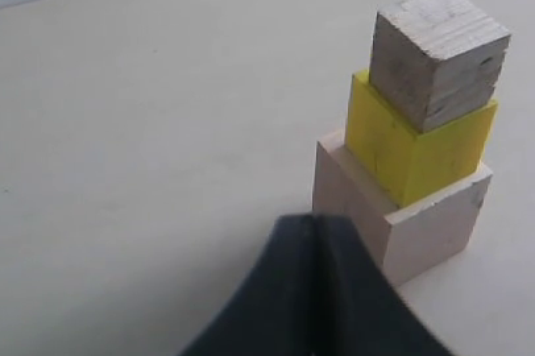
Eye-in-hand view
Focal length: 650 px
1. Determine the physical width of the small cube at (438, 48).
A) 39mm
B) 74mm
B
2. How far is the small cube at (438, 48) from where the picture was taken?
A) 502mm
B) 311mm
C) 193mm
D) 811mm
B
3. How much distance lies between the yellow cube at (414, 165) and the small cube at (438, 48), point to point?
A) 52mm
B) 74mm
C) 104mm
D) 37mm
B
